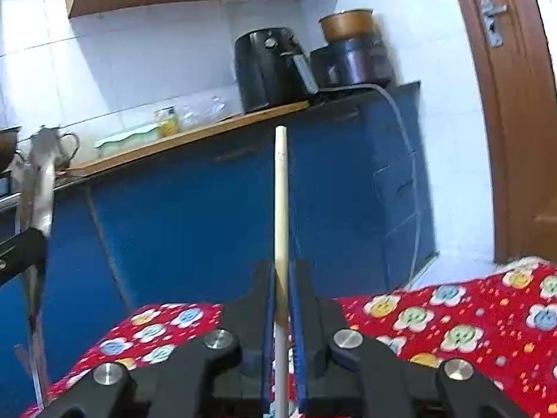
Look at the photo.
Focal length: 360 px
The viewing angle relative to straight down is 73°.
